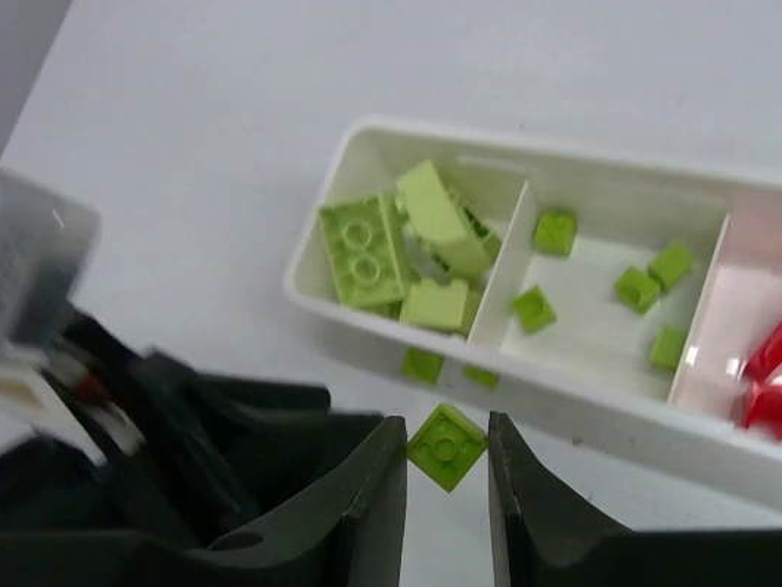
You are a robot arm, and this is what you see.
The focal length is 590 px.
Operator: Answer right or left: where is the small green lego at (447, 441) relative to the long white tray at (616, 403) in the photo?
Robot: left
Operator: Is the small green lego at (447, 441) narrow enough for the robot's fingers, which open to 4 centimetres?
Robot: Yes.
